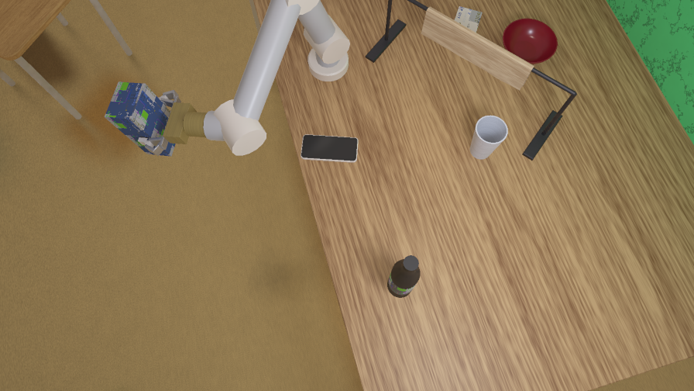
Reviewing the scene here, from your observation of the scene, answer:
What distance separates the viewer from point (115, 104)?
105.0cm

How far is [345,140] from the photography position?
1280 millimetres

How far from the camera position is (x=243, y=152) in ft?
3.574

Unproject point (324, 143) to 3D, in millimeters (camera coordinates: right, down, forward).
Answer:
(-58, -135, 1277)

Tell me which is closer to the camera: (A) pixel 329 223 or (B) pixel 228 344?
(A) pixel 329 223

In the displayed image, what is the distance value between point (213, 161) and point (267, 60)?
113.2 centimetres

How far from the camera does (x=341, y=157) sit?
126.4 cm

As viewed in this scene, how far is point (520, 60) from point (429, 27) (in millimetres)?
242

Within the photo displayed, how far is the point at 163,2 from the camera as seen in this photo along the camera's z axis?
2.391 m

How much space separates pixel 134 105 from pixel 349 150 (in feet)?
1.706

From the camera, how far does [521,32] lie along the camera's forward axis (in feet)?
4.561

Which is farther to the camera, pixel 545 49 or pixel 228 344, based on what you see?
pixel 228 344

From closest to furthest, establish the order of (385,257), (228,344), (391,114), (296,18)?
(296,18) → (385,257) → (391,114) → (228,344)

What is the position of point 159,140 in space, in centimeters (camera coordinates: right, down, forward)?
(-42.0, -12.4, 109.1)

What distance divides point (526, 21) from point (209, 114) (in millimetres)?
916

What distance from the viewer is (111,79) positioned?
7.335 ft

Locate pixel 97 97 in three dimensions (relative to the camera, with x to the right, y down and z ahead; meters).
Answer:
(-1.125, -0.443, 2.203)

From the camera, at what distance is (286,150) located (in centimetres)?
210.1

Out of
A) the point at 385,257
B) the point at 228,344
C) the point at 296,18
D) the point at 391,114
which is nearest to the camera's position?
the point at 296,18

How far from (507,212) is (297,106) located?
61.8cm

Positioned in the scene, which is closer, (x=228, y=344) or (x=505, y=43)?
(x=505, y=43)

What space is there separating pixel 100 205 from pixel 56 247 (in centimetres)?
23.0

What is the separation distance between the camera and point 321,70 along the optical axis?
52.24 inches
